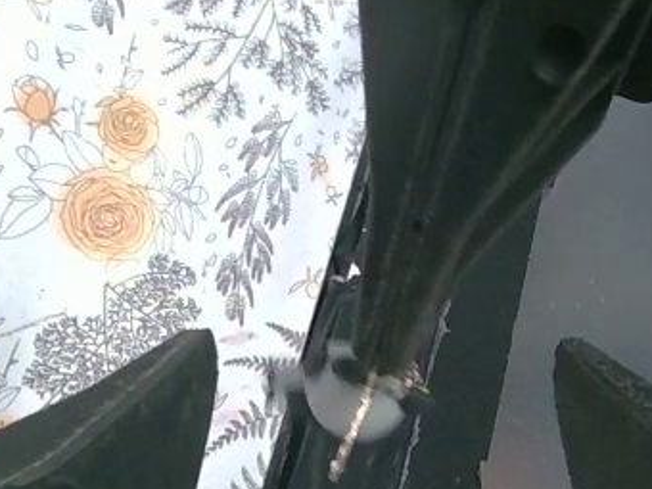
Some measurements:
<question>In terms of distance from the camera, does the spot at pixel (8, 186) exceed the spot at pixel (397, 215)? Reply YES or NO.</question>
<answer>YES.</answer>
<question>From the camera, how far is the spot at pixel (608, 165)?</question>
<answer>Approximately 0.517 m.</answer>
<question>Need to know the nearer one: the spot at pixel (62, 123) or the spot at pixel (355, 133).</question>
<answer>The spot at pixel (62, 123).</answer>
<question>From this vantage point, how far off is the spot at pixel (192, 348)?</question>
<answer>Approximately 0.141 m.</answer>
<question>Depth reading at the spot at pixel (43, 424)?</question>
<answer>Approximately 0.099 m.</answer>
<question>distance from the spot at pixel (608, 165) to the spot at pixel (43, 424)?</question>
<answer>Approximately 0.486 m.</answer>
